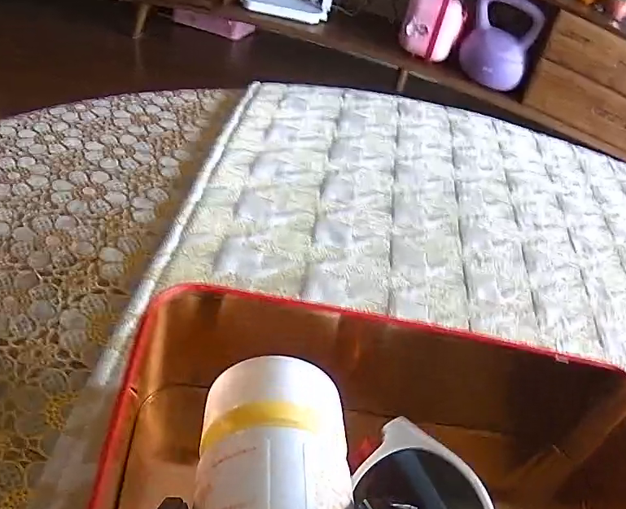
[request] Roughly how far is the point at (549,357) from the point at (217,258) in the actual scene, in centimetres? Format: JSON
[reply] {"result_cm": 16.4}
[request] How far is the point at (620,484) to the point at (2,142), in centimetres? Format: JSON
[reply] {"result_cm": 38.3}
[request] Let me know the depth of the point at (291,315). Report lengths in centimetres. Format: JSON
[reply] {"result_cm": 19.6}
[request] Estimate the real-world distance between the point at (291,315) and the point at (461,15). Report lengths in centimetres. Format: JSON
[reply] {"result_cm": 153.0}
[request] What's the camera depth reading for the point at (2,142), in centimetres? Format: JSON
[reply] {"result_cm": 35.0}
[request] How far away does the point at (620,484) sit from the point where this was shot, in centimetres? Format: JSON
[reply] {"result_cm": 20.0}
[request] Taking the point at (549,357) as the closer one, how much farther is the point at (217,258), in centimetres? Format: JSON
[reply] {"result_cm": 9.3}
